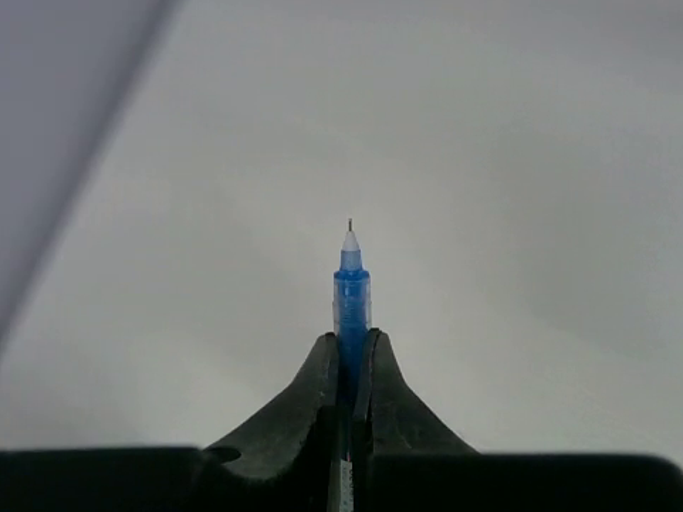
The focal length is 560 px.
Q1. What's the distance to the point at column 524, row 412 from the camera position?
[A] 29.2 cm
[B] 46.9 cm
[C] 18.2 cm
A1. [A]

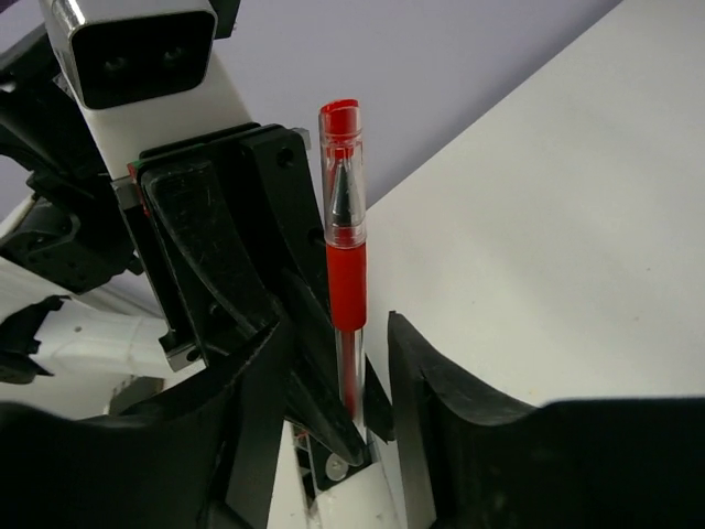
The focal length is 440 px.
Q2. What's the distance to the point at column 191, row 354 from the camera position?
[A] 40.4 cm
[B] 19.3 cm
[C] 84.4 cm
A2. [B]

